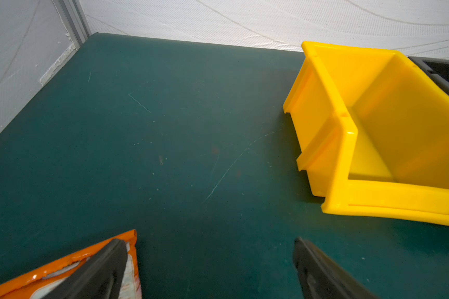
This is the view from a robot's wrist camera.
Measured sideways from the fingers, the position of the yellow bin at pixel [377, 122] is 21 centimetres to the right.
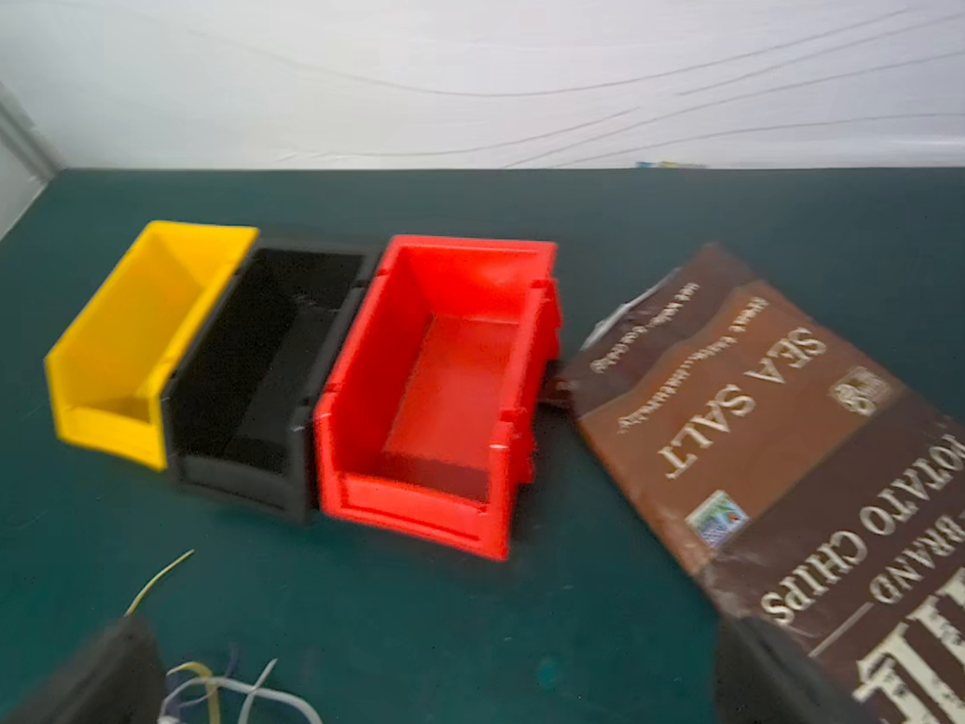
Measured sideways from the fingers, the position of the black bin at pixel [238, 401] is 16 centimetres to the left.
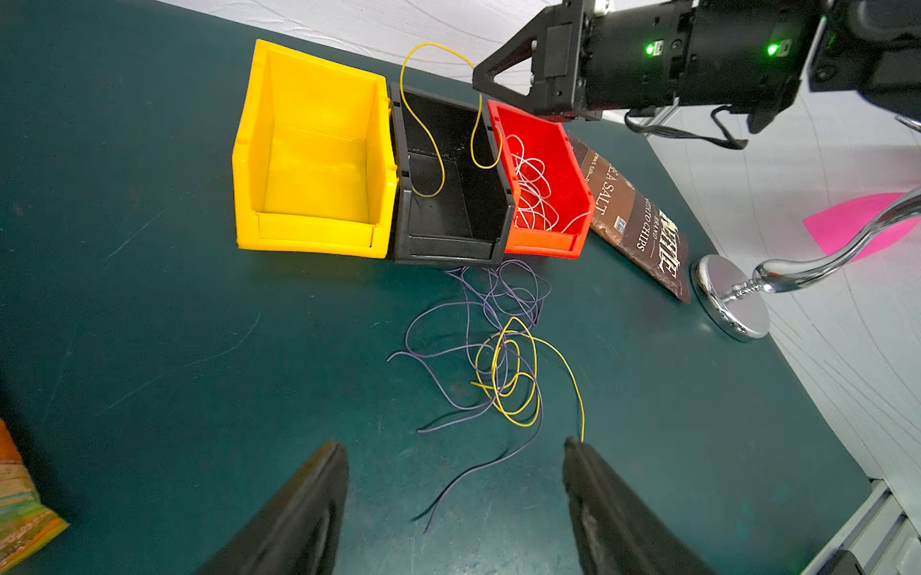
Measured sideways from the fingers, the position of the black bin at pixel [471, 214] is 2 centimetres to the right.
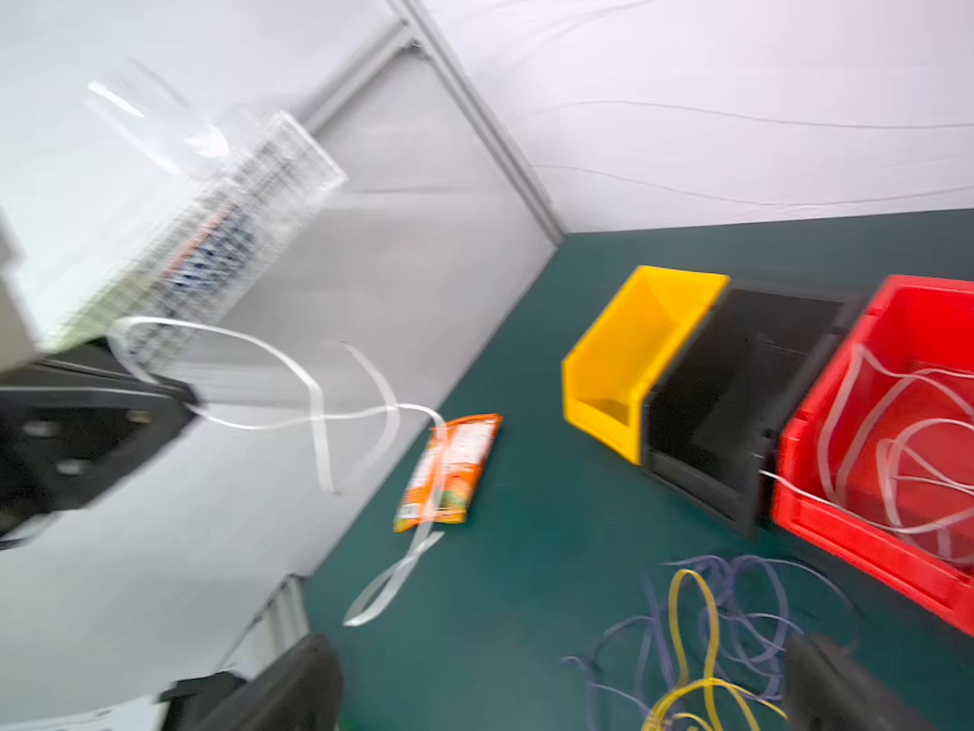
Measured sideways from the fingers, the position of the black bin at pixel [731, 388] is 17 centimetres to the right.
